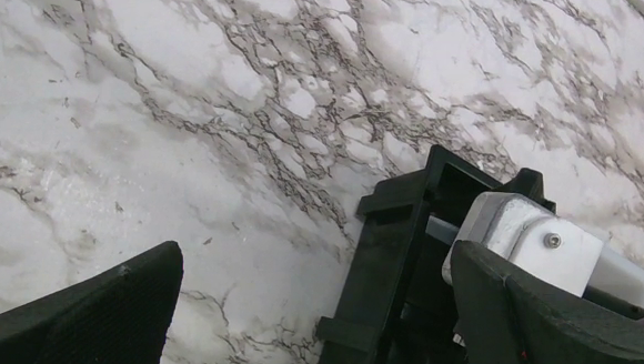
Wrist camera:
Question: Is the point at column 543, row 44 more remote from the camera than the point at column 57, row 285?
Answer: yes

Question: Compute the norm of the vector from the point at column 42, row 127 to the point at column 108, row 68.
Answer: About 0.051 meters apart.

Question: Does the point at column 200, row 6 lie farther from the camera than the point at column 0, row 10?
Answer: yes

